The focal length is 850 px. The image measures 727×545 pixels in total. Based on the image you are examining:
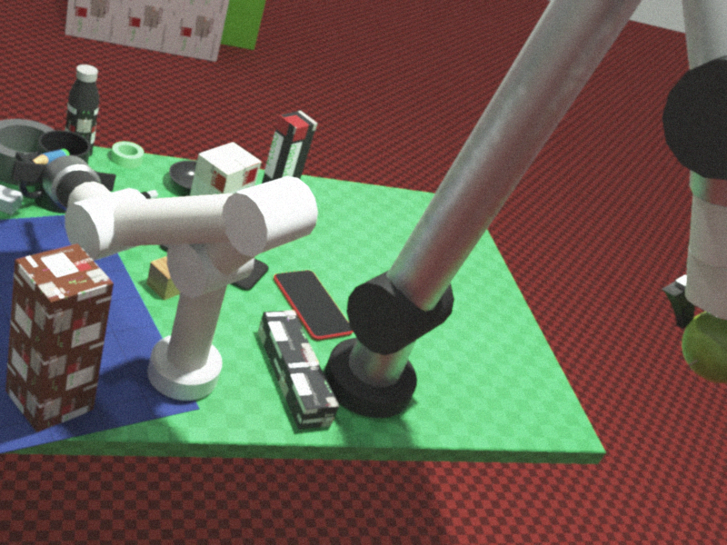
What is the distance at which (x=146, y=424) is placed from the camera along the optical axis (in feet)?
3.233

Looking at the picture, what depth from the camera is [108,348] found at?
3.472ft

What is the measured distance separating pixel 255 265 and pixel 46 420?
0.420 metres

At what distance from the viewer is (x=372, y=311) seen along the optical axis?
1.026 m

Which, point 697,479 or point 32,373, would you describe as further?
point 697,479

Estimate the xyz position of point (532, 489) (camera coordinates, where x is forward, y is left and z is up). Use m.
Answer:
(2.241, -0.445, -0.570)

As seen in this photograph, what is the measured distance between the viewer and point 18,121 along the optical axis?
1.304m

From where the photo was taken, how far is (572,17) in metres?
0.774

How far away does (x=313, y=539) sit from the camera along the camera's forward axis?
1.920 metres

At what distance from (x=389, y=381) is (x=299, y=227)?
31.8 cm

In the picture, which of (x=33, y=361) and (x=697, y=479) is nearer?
(x=33, y=361)

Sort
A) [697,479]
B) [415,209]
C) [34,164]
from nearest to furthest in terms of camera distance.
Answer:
[34,164] < [415,209] < [697,479]

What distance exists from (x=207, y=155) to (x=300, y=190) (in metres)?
0.439

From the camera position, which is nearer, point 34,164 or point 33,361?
point 33,361

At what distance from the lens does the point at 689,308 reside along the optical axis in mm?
833

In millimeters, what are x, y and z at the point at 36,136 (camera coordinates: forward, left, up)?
(1312, 503, 209)

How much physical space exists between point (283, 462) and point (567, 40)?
1496 mm

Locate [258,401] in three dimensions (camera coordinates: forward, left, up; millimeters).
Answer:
(1064, 131, -162)

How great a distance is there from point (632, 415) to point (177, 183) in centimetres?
178.2

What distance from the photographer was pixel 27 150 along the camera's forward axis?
1.327 metres

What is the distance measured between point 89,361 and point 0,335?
17.7 centimetres

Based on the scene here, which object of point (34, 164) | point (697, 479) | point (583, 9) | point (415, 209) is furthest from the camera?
point (697, 479)

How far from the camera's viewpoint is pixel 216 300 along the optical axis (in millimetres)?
962
